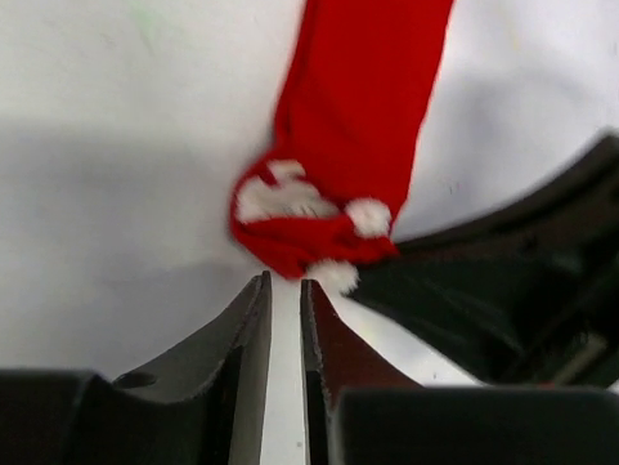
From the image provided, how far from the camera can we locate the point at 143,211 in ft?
0.557

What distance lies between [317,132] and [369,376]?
13.8 cm

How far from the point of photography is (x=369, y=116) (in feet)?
0.713

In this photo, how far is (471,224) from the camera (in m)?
0.207

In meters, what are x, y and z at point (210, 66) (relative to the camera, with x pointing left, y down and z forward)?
(0.035, -0.059, 0.177)

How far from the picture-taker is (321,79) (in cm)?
20.3

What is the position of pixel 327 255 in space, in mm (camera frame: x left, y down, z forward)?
(-7, 9, 193)

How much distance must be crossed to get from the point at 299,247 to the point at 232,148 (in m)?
0.045

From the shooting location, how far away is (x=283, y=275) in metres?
0.196

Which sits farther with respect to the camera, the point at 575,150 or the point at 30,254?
the point at 575,150

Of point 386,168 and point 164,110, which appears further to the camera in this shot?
point 386,168

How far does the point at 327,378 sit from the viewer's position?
0.257 ft

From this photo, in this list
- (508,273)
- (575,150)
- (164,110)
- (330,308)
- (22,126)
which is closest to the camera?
(330,308)

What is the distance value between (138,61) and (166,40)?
0.041 feet

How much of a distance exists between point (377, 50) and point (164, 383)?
0.186 meters

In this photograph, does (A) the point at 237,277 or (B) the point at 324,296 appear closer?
(B) the point at 324,296

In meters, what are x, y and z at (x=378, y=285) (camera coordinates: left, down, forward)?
(-0.029, 0.022, 0.211)

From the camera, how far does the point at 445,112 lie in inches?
10.45

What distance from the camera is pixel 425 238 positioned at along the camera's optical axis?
21.2 cm

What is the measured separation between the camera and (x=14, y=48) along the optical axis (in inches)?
5.47

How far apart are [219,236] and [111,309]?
0.046 m

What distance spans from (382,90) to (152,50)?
0.337 ft

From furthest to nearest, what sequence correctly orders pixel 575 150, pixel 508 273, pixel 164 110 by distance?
1. pixel 575 150
2. pixel 508 273
3. pixel 164 110
